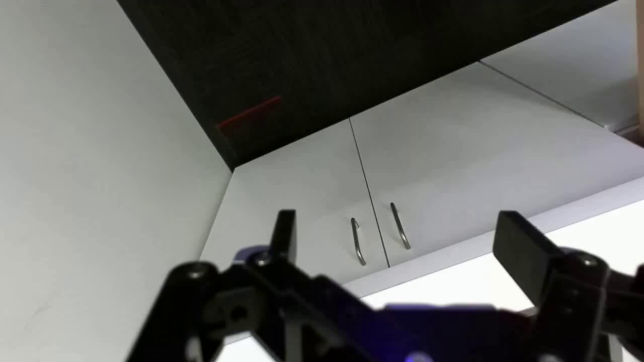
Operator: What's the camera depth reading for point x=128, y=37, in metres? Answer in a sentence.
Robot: It's about 0.97m away.
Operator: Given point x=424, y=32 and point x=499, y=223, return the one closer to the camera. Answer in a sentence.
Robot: Point x=499, y=223 is closest.
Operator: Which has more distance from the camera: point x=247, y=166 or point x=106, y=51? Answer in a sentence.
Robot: Point x=247, y=166 sits farther back.
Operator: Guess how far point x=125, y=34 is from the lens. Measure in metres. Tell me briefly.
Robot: Close to 0.96m.
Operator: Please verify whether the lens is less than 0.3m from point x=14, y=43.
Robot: no
